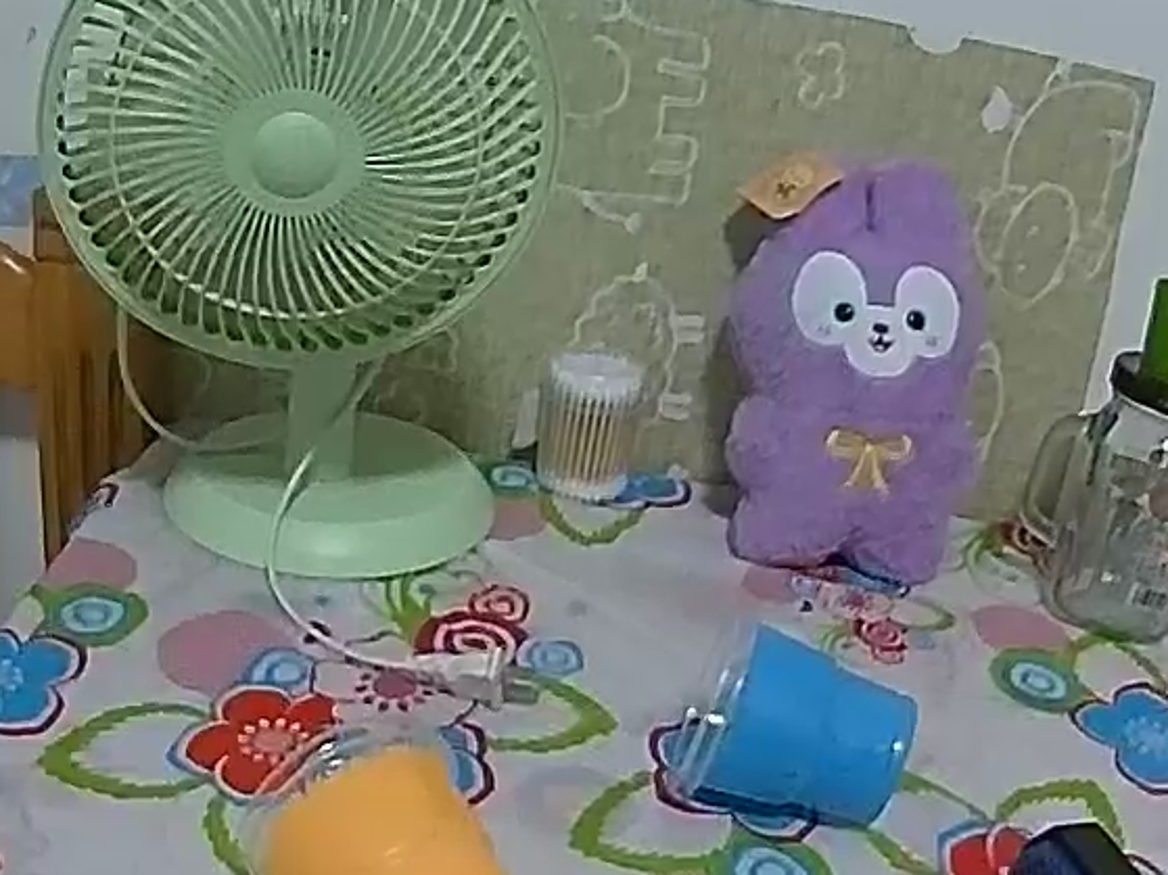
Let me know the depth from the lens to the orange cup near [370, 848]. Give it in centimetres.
36.1
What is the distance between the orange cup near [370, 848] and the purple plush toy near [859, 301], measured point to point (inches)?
16.3
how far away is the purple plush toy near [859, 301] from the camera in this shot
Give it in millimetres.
643
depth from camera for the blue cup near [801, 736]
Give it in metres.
0.448
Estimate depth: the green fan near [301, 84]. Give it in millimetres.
491
